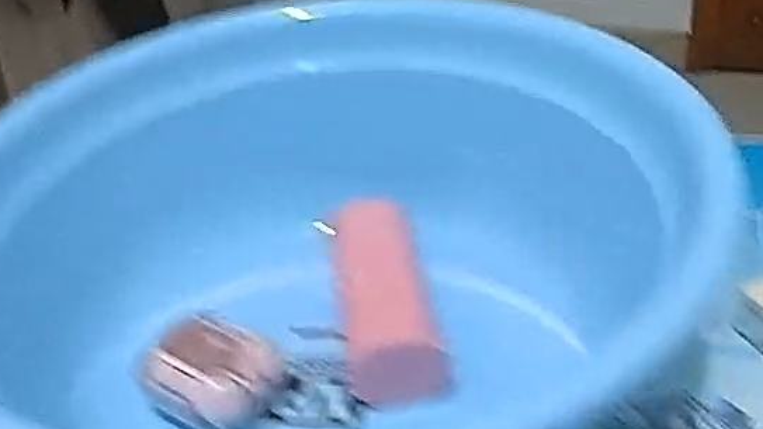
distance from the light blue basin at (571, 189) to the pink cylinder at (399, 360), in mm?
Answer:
90 mm
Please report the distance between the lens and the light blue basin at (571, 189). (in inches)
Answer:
12.4 in
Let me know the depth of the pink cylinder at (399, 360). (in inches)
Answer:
11.0 in
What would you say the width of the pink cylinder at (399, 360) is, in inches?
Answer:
1.2 in
